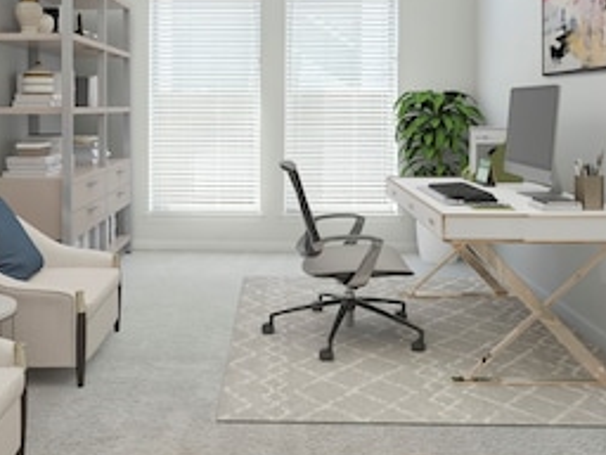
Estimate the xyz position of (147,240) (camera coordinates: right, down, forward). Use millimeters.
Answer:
(-1346, 93, 6063)

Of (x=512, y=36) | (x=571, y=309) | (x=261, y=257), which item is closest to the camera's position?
(x=571, y=309)

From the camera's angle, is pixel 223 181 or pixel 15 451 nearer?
pixel 15 451

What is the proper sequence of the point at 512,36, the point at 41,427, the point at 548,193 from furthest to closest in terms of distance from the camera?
the point at 512,36, the point at 548,193, the point at 41,427

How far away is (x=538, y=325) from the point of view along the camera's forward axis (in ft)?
13.6

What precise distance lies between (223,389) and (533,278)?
7.88 ft

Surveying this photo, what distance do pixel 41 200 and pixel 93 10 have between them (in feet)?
6.97

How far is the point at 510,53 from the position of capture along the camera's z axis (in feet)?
16.6

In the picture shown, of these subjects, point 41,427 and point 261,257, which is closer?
point 41,427

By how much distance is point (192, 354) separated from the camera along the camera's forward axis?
3606mm

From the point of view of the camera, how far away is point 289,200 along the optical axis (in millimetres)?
5996

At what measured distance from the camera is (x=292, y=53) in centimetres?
590

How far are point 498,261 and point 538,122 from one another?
0.73 m

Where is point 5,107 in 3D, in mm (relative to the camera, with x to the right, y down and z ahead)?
(-1829, -736, 4150)

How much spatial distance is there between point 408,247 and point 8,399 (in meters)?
4.36

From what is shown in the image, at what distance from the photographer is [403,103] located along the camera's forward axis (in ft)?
18.5

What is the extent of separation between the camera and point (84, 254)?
143 inches

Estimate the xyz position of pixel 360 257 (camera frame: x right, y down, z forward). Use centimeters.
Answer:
(30, 14, 388)

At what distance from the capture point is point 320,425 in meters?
2.87

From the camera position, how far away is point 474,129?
4.83 m

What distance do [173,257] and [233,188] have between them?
780 mm

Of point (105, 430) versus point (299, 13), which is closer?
point (105, 430)

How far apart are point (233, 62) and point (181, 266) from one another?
179 cm
